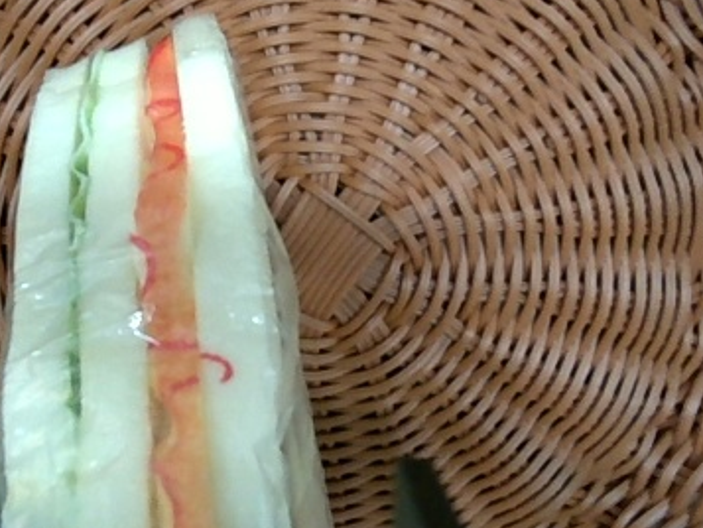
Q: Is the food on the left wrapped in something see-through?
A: Yes, in clear plastic.
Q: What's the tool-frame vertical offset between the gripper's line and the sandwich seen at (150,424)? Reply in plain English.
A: I'd say 2.7 cm up.
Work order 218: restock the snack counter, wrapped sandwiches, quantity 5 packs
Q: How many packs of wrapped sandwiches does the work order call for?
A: The work order calls for 5 packs of wrapped sandwiches.
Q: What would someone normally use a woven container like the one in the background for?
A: Holding or carrying things.
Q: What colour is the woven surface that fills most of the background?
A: The woven surface is brown.
